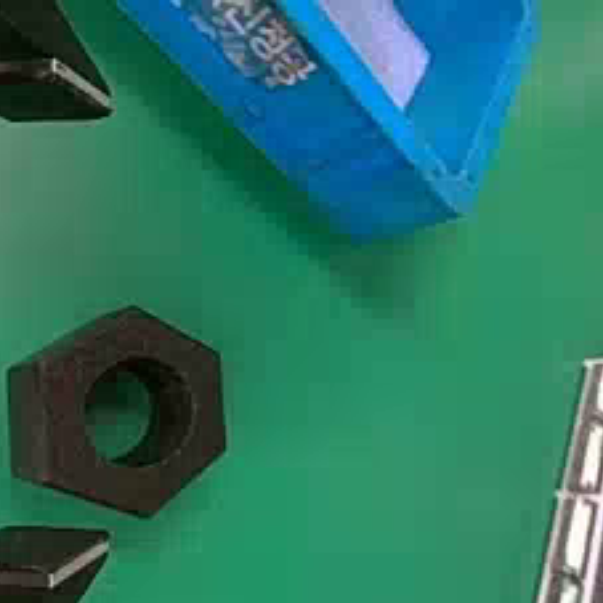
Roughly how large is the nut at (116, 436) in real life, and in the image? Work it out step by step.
Real span ≈ 8.7 cm
Opposite edges: (116, 312), (116, 508)
Span in the image = 508 − 312 = 196 px
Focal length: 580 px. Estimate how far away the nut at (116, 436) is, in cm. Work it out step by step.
Distance = focal length × real span / span in the image = 580 × 8.7 / 196 = 25.7 cm
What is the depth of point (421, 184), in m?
0.35
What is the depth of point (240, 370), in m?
0.35
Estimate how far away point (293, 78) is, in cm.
32.8
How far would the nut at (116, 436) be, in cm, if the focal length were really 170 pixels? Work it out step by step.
Distance = focal length × real span / span in the image = 170 × 8.7 / 196 = 7.5 cm
